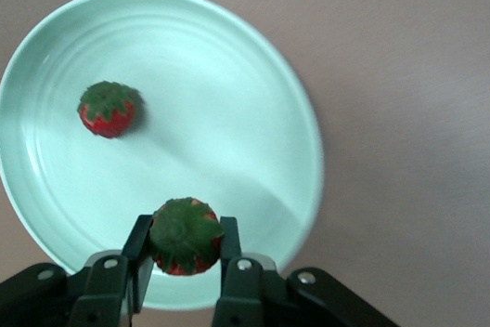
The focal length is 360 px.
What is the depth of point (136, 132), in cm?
23.1
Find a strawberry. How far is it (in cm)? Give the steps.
Position in the image: (186, 230)
Edge pixels: (186, 198), (186, 275)
Size in pixels = 275 - 198 = 77 px
Real size ≈ 3.1 cm
Distance from the camera = focal length · real size / size in pixels = 360 · 3.1 / 77 = 14.5 cm
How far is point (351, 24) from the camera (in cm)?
19.6
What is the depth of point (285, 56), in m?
0.206
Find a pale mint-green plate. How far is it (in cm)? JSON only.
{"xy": [225, 136], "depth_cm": 22.0}
